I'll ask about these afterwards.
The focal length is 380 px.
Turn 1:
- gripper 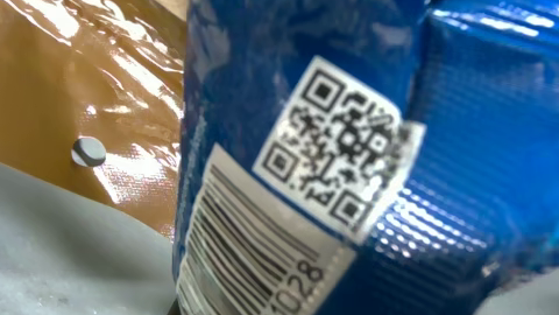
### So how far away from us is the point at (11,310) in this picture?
approximately 11.6 cm

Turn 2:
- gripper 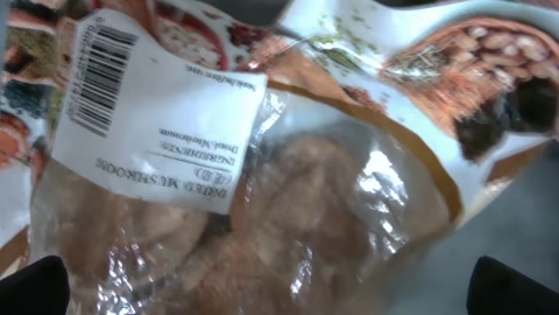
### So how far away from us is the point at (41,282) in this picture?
approximately 8.3 cm

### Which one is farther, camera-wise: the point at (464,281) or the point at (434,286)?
the point at (434,286)

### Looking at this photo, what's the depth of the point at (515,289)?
approximately 7.8 cm

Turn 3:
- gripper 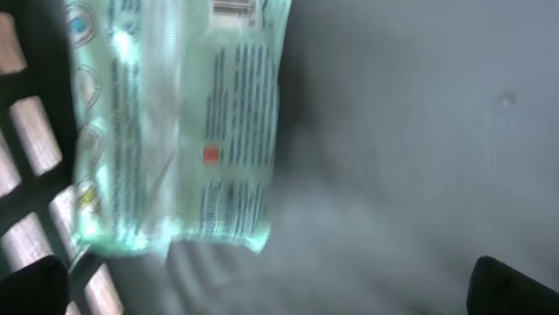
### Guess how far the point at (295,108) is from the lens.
approximately 16.2 cm

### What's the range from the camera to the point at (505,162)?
approximately 17.7 cm

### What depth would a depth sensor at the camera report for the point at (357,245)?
approximately 18.4 cm

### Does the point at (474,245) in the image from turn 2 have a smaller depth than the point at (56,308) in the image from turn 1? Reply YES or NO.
NO

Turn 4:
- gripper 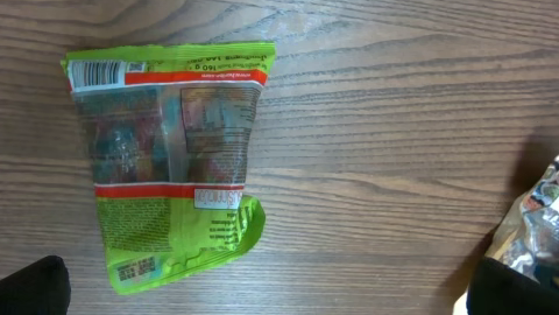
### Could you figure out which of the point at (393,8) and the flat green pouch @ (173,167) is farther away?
the point at (393,8)

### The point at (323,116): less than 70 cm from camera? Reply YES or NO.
YES

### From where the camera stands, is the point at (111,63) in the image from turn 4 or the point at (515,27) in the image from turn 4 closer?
the point at (111,63) in the image from turn 4

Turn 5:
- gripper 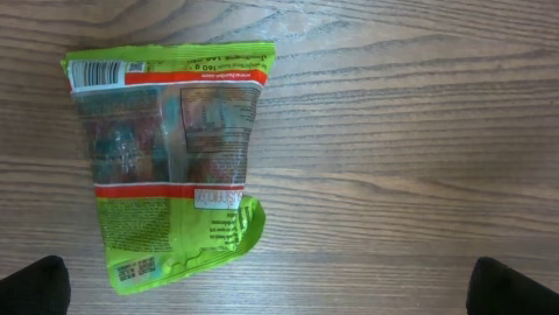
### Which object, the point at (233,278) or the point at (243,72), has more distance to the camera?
the point at (233,278)

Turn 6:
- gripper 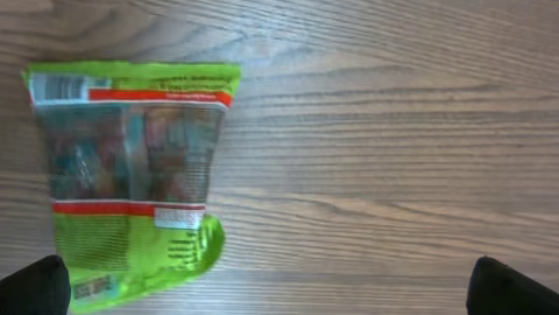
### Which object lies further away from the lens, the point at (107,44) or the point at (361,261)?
the point at (361,261)

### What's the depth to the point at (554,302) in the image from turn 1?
approximately 11.7 cm

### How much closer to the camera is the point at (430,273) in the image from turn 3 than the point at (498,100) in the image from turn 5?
13.7 cm

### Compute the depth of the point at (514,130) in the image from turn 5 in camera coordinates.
approximately 34.0 cm

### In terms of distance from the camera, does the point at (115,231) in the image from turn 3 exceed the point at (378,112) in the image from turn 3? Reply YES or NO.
NO

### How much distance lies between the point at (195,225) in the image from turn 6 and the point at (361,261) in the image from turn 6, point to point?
approximately 18.6 cm

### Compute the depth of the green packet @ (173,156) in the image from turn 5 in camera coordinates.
approximately 24.6 cm

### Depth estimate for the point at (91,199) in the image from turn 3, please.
approximately 13.2 cm

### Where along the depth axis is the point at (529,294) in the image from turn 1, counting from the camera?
approximately 11.7 cm

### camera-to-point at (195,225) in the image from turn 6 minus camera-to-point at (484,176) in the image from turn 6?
approximately -14.1 cm

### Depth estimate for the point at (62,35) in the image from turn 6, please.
approximately 24.8 cm

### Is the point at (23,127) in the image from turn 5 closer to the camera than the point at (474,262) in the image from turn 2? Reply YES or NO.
NO

